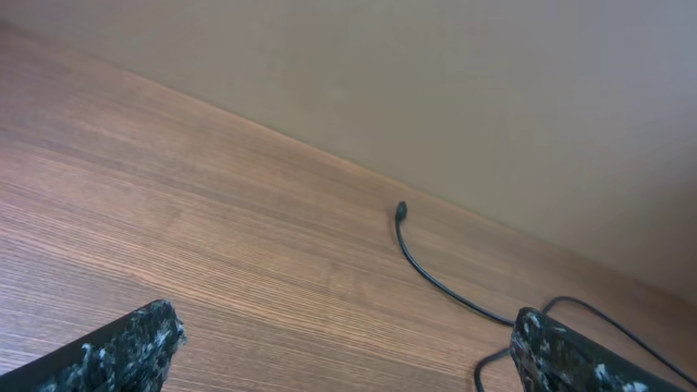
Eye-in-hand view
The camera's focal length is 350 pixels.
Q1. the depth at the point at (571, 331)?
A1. Somewhere near 76mm.

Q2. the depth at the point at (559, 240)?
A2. Somewhere near 738mm.

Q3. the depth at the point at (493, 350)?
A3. Somewhere near 385mm.

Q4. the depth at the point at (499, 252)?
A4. Somewhere near 600mm.

